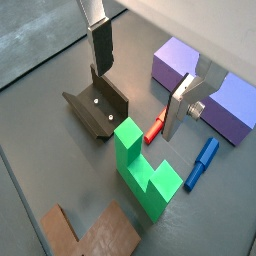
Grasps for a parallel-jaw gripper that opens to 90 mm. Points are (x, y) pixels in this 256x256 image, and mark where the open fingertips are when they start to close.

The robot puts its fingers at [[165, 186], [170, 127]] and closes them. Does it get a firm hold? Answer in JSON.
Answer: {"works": false, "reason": "finger_hits_object"}

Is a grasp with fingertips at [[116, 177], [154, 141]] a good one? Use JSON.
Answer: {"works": true}

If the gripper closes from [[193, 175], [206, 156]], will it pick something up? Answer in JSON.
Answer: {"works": false, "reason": "too_narrow"}

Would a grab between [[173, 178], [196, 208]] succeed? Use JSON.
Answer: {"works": false, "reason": "slips"}

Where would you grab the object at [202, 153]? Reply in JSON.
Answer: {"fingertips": [[190, 155], [210, 175]]}

